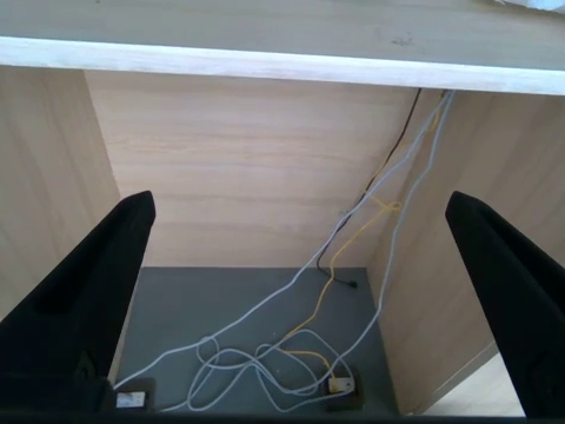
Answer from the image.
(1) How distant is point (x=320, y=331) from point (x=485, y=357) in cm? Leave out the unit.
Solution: 53
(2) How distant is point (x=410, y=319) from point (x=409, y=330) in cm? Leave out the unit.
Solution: 3
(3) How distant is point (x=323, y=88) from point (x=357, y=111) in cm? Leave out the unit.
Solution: 10
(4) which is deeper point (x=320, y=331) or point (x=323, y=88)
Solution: point (x=320, y=331)
